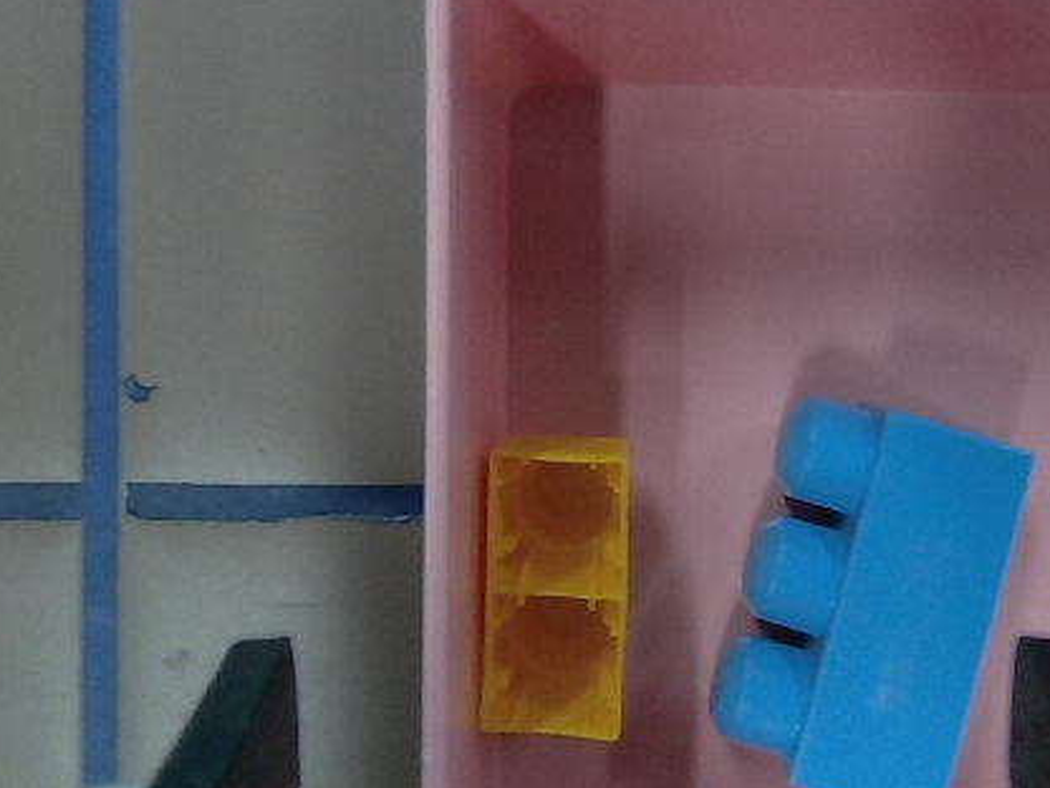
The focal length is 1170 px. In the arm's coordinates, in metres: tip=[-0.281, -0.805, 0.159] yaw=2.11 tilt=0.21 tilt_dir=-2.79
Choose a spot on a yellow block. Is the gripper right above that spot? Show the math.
Yellow block: at (556, 488)
Spot straight below the gripper: (612, 528)
Offset right in the image ≈ -0.013 m
Offset up in the image ≈ 0.009 m
Image right, in the arm's axes = (cos(yaw), sin(yaw)) = (cos(2.11), sin(2.11)) = (-0.513, 0.858)
Image up, in the arm's axes = (-sin(yaw), cos(yaw)) = (-0.858, -0.513)
Move = offset right × image right + offset up × image up = -0.013 × (-0.513, 0.858) + 0.009 × (-0.858, -0.513) = (-0.001, -0.016) m
Target = tip + move = (-0.281, -0.805) + (-0.001, -0.016) = (-0.282, -0.821) m
Length of the move = √((-0.001)² + (-0.016)²) = 0.016 m
Lined up (within 0.02 m)? 0.016 < 0.02, so yes
